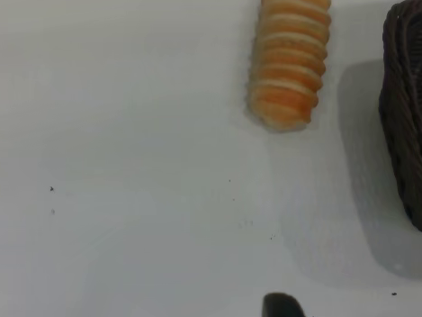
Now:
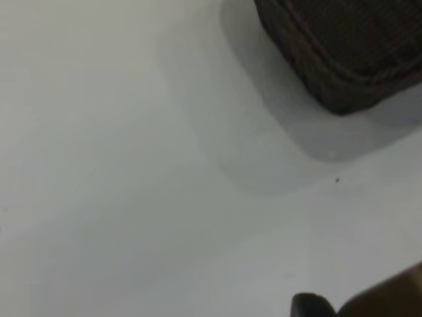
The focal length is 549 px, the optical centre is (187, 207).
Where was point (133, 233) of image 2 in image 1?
[178, 270]
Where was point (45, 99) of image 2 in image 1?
[140, 100]
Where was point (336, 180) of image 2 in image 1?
[392, 294]
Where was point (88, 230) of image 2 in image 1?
[137, 250]
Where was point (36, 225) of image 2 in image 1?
[90, 225]
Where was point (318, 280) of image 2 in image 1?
out of view
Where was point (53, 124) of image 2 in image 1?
[140, 129]
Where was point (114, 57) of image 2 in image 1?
[222, 82]
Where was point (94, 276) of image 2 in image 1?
[128, 297]
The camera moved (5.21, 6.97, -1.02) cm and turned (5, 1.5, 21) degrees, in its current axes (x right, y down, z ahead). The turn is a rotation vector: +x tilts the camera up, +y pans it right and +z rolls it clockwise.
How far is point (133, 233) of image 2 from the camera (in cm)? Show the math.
Match in image 1: (178, 270)
Lens distortion: small
With the camera's turn undone = (178, 270) rotated by (-5, -1.5, -21) degrees = (196, 320)
Parallax in y = 320 - 233 = 87 px
Pixels from centre = 320 - 207 = 113 px
Depth = (focal length × move down - pixels from centre × move ahead) / parallax = (549 × 6.97 - 113 × (-1.02)) / 87 = (3826.53 - (-115.26)) / 87 = 3941.79 / 87 = 45.3 cm
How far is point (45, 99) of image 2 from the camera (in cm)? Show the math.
Match in image 1: (140, 100)
Lens distortion: small
With the camera's turn undone = (140, 100) rotated by (-5, -1.5, -21) degrees = (100, 174)
Parallax in y = 174 - 99 = 75 px
Pixels from centre = 174 - 207 = -33 px
Depth = (focal length × move down - pixels from centre × move ahead) / parallax = (549 × 6.97 - (-33) × (-1.02)) / 75 = (3826.53 - 33.66) / 75 = 3792.87 / 75 = 50.6 cm
